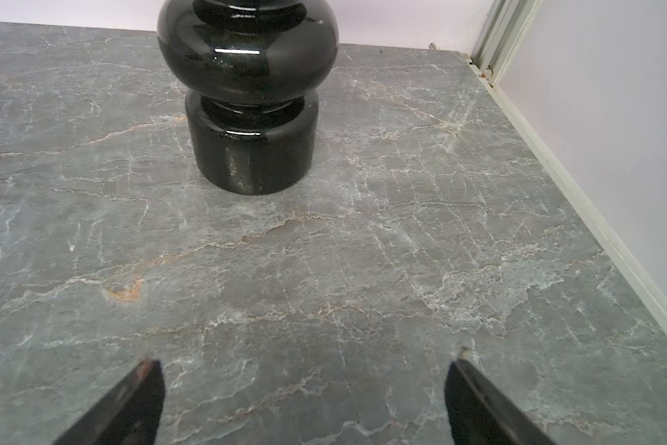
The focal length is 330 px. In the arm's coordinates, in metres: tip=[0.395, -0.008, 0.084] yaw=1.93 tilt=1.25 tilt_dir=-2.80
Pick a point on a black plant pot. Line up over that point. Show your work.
Black plant pot: pixel (218, 39)
Going straight down, the gripper lands at: (293, 440)
Error right in the image ≈ -0.044 m
Error up in the image ≈ 0.133 m
Image right, in the arm's axes = (cos(yaw), sin(yaw)) = (cos(1.93), sin(1.93)) = (-0.352, 0.936)
Image up, in the arm's axes = (-sin(yaw), cos(yaw)) = (-0.936, -0.352)
Move = error right × image right + error up × image up = -0.044 × (-0.352, 0.936) + 0.133 × (-0.936, -0.352) = (-0.109, -0.088) m
Target = tip + move = (0.395, -0.008) + (-0.109, -0.088) = (0.286, -0.096) m
Length of the move = √((-0.109)² + (-0.088)²) = 0.140 m
Lined up before the move (within 0.02 m)? 0.140 ≥ 0.02, so no
